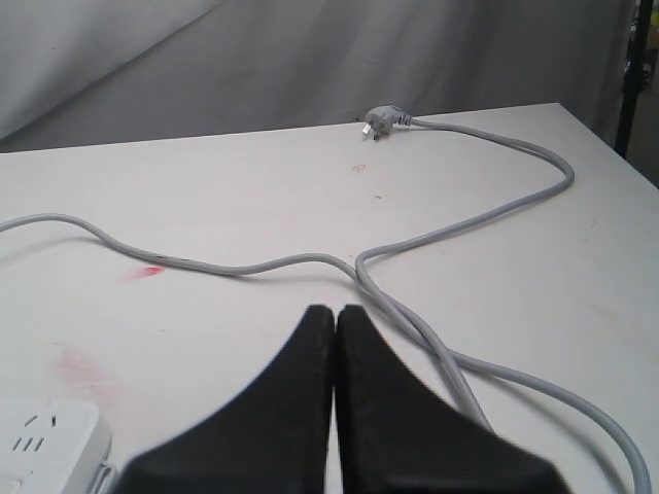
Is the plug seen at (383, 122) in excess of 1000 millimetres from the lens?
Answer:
No
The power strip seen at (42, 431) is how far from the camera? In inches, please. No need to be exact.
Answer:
10 inches
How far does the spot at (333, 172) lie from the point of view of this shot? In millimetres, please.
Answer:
563 millimetres
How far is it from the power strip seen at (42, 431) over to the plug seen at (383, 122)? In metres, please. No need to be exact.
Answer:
0.48 metres
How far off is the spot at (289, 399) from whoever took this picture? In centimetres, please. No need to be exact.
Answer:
7 centimetres
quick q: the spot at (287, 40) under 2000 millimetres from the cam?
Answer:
Yes
